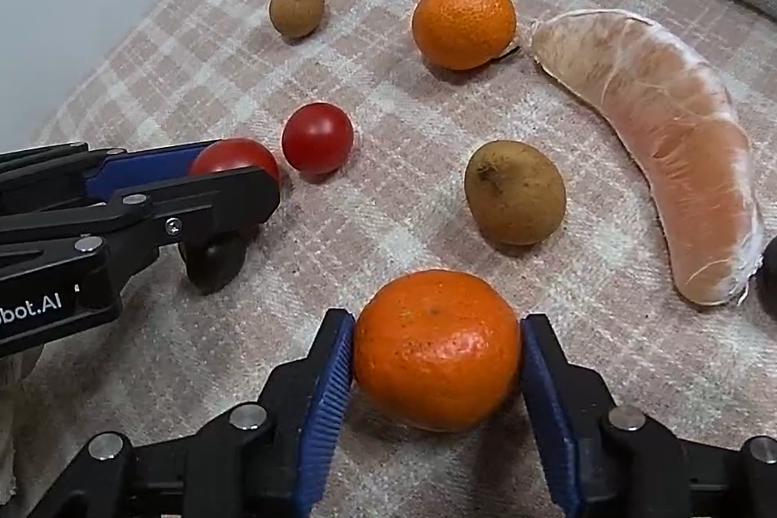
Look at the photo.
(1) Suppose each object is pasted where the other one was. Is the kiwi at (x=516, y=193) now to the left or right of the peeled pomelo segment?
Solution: Right.
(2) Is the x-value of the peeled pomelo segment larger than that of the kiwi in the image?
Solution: Yes.
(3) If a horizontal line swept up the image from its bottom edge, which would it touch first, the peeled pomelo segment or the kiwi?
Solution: The kiwi.
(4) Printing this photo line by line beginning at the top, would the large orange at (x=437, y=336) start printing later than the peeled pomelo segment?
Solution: Yes.
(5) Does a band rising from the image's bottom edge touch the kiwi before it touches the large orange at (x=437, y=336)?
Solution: No.
